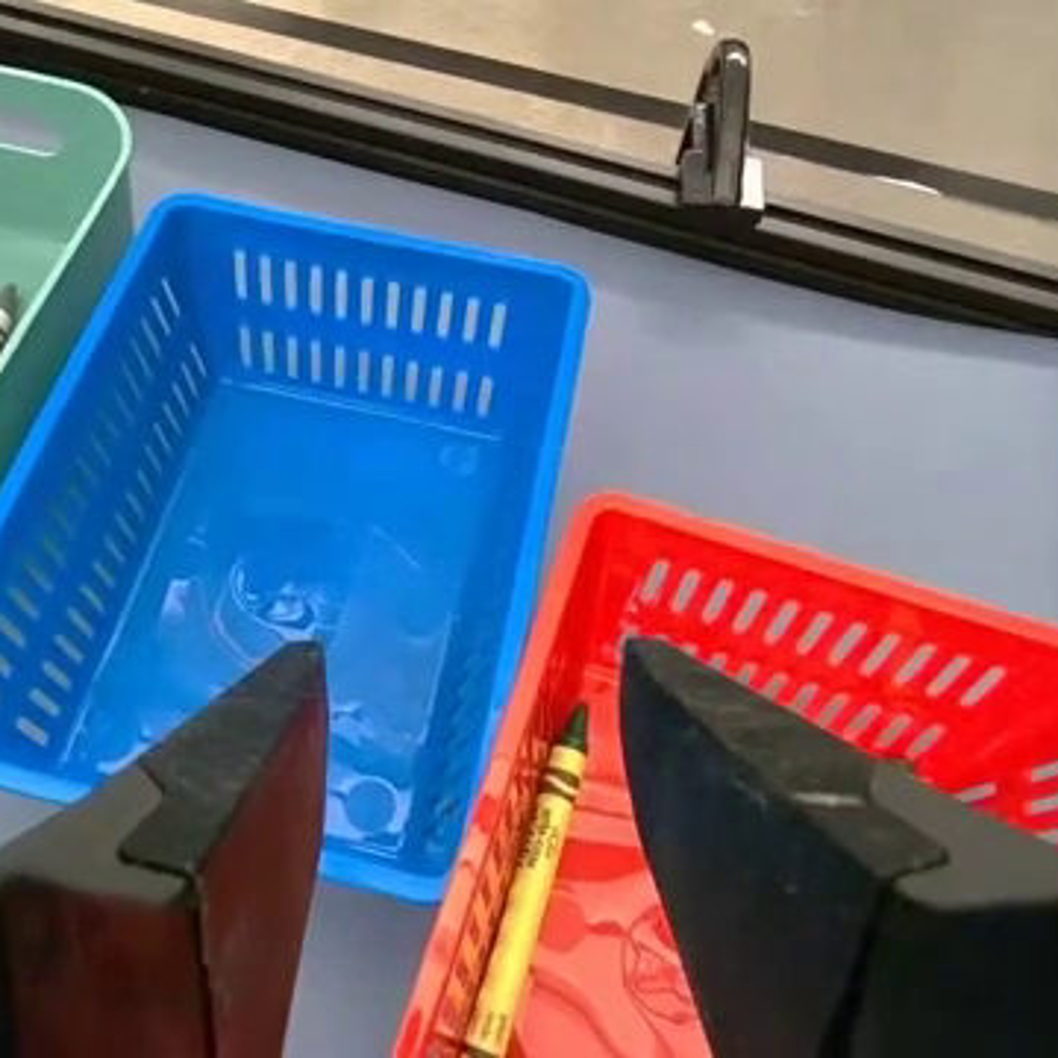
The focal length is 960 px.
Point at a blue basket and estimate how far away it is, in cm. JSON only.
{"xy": [289, 465], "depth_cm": 26.9}
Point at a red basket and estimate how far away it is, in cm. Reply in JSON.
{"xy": [980, 695], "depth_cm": 20.0}
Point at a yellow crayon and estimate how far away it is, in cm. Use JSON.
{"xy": [536, 865], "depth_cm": 20.8}
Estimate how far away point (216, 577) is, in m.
0.252
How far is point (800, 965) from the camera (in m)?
0.072
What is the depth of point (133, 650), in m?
0.242
